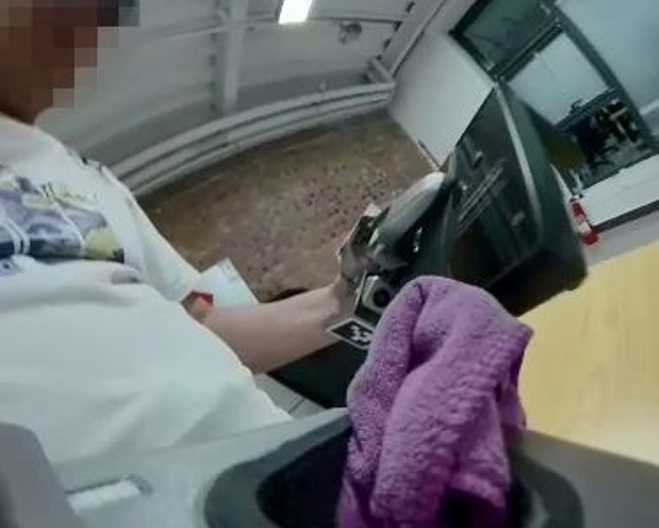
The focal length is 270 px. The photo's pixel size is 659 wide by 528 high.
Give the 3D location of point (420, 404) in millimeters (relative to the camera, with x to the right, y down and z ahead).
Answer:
(25, 40, 67)

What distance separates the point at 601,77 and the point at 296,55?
2523 millimetres

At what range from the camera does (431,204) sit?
19.2 centimetres

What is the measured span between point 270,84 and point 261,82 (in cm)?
9.3

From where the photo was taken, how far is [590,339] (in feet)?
0.901

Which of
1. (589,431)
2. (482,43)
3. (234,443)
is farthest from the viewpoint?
(482,43)

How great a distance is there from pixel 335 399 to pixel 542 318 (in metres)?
0.748

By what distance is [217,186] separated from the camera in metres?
2.075

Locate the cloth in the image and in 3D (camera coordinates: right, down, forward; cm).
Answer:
[433, 404], at (2.8, 4.0, 6.5)

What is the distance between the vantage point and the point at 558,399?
0.242m

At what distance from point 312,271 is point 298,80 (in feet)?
5.702

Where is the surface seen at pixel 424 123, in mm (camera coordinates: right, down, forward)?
(956, -1549, 2631)

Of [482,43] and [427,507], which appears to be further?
[482,43]

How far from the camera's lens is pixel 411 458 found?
0.062 m

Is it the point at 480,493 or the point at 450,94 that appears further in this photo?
the point at 450,94

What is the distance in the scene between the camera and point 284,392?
1.221m

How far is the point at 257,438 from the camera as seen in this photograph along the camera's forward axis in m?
0.078

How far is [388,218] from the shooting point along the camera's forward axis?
0.744 ft
